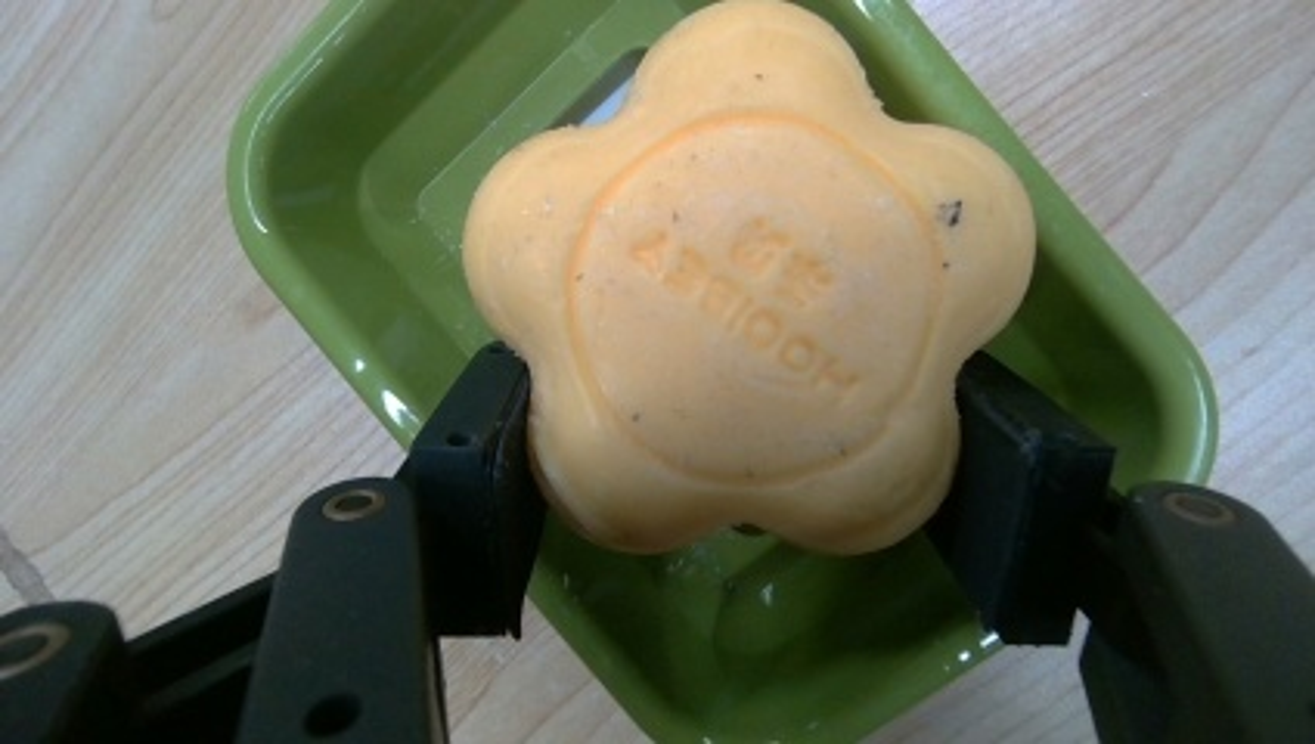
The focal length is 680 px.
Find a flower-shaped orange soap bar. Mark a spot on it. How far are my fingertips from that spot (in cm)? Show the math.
Where the fingertips would meet: at (717, 384), depth: about 11.2 cm
Flower-shaped orange soap bar: at (752, 249), depth: about 5.9 cm
Ahead = object depth - fingertip depth = 5.9 - 11.2 = -5.3 cm
Right of the fingertips: about -0.2 cm
Down from the fingertips: about -1.3 cm
Total distance = sqrt(ahead^2 + right^2 + down^2) = sqrt((-5.3)^2 + (-0.2)^2 + (-1.3)^2) = 5.5 cm
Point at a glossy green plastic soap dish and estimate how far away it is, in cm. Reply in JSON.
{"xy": [755, 643], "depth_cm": 11.8}
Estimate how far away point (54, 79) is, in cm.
14.0
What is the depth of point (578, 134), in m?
0.07
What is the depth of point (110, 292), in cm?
14.5
